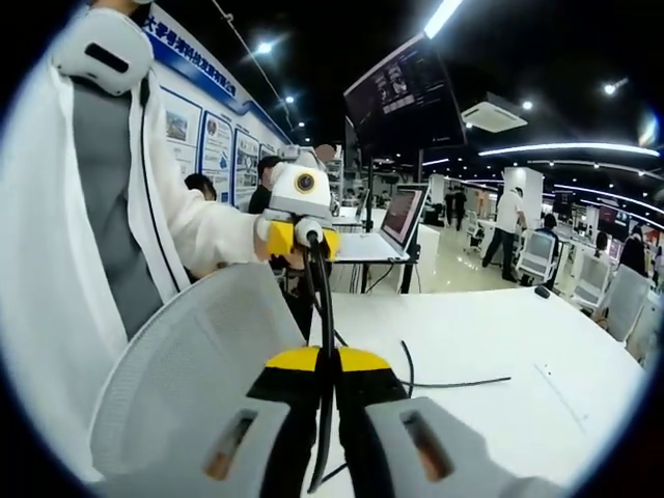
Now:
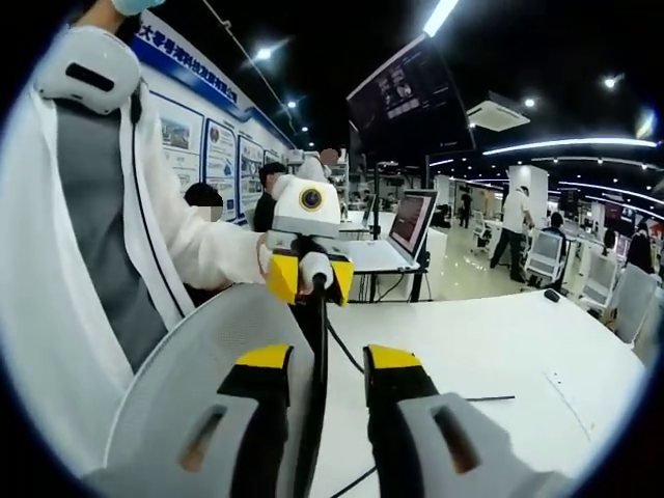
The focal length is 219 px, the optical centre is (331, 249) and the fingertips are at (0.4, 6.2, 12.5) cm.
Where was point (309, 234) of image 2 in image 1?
[302, 214]
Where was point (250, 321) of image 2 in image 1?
[243, 300]
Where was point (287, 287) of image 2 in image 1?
[285, 242]
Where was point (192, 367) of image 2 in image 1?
[184, 340]
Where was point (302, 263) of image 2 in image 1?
[297, 226]
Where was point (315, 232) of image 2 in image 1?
[308, 212]
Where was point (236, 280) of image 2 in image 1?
[230, 260]
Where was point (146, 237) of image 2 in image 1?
[150, 213]
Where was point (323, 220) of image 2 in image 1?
[315, 202]
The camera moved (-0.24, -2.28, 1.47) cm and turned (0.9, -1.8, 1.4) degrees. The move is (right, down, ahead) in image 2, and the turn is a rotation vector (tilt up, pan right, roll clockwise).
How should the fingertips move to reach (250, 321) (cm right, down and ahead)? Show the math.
In image 1: (243, 300)
Lens distortion: too large to triangulate
Estimated depth ≈ 32.5 cm
Right of the camera ≈ -13.1 cm
Down from the camera ≈ 11.5 cm
Offset = (right, down, depth) - fingertips = (-13.1, 11.5, 32.5) - (0.4, 6.2, 12.5) = (-13.5, 5.3, 20.0) cm
Would the fingertips close on that exact spot? no
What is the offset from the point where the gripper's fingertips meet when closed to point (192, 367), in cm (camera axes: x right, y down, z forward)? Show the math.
In image 1: (184, 340)
Lens distortion: too large to triangulate
Estimated depth ≈ 19.0 cm
Right of the camera ≈ -16.2 cm
Down from the camera ≈ 13.7 cm
Offset = (right, down, depth) - fingertips = (-16.2, 13.7, 19.0) - (0.4, 6.2, 12.5) = (-16.6, 7.5, 6.5) cm
Would the fingertips close on that exact spot? no
